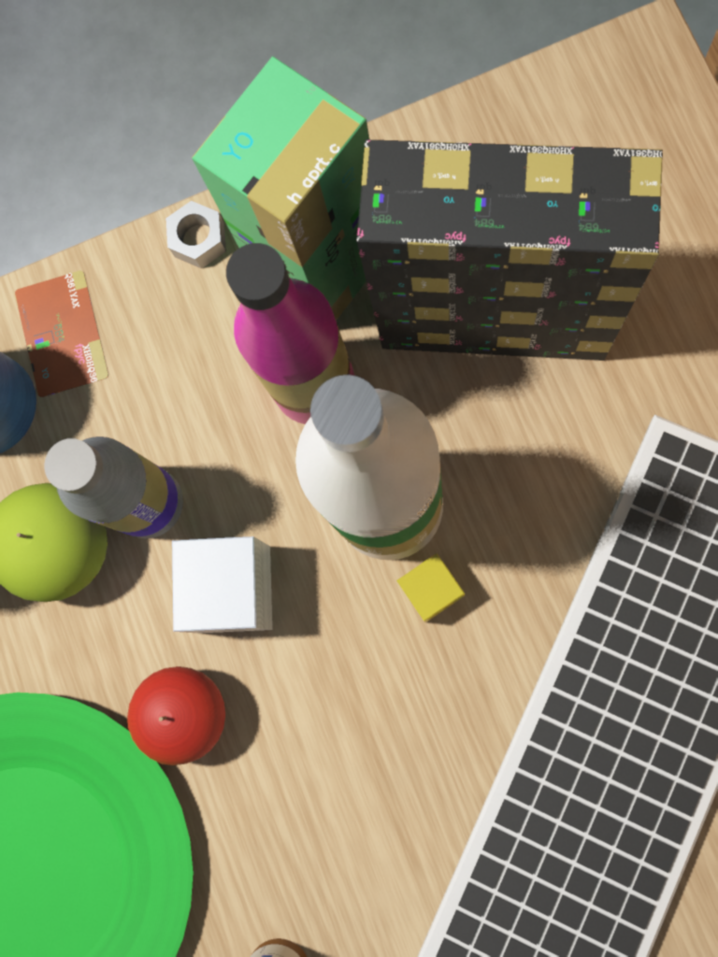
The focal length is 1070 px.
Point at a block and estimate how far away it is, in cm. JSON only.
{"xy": [222, 585], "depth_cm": 68.3}
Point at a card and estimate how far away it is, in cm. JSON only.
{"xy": [61, 334], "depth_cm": 78.7}
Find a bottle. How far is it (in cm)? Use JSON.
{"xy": [284, 330], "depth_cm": 58.9}
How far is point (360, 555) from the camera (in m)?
0.74
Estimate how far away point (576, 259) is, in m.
0.56
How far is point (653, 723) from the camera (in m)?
0.69
